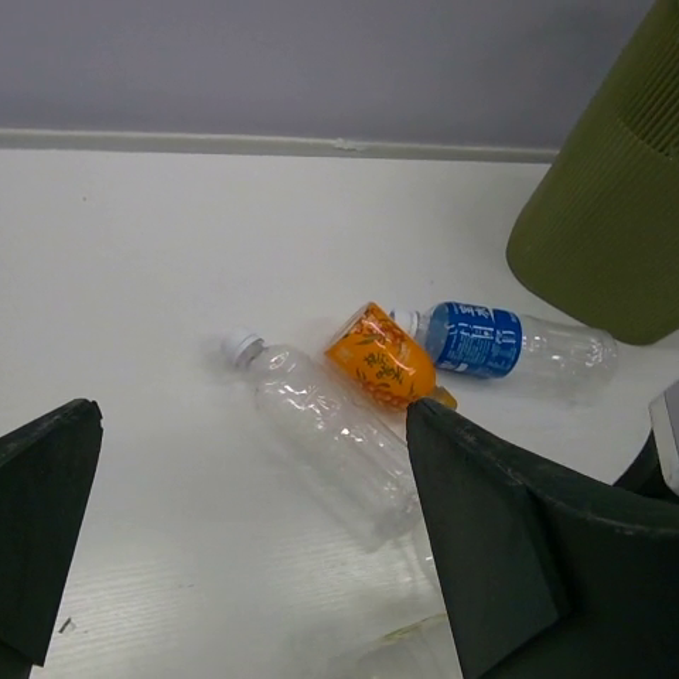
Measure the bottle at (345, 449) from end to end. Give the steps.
True size ≈ 20.9 cm
Opposite edges: (242, 330), (412, 527)
Size in the image = √((412 - 242)² + (527 - 330)²) = 260 px
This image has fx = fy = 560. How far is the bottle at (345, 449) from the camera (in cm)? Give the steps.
Depth = focal length · true size / size in the image = 560 · 20.9 / 260 = 45.0 cm
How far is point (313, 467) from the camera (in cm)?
45.9
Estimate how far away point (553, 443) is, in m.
0.513
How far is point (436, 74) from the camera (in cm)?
65.3
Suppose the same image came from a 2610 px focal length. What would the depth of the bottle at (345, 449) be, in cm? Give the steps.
Depth = focal length · true size / size in the image = 2610 · 20.9 / 260 = 209.8 cm
